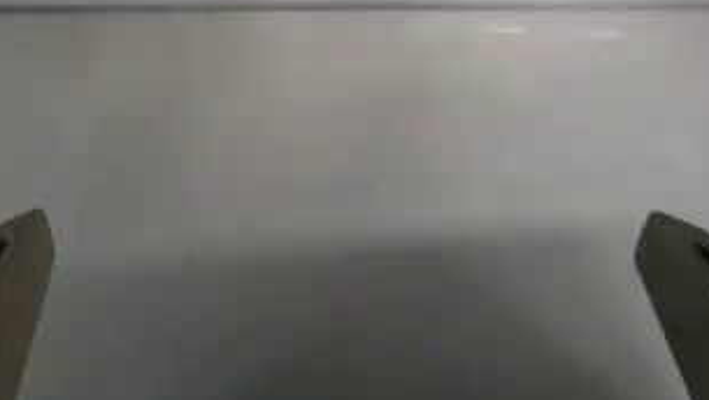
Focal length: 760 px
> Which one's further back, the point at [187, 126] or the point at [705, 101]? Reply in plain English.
Probably the point at [705, 101].
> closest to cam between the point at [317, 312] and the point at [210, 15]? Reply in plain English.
The point at [317, 312] is in front.
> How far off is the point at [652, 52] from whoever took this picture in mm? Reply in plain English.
Its depth is about 262 mm.
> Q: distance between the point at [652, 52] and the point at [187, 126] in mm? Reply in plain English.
Looks like 157 mm.
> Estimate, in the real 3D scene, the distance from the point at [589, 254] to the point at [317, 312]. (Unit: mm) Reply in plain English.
Straight line: 79 mm.
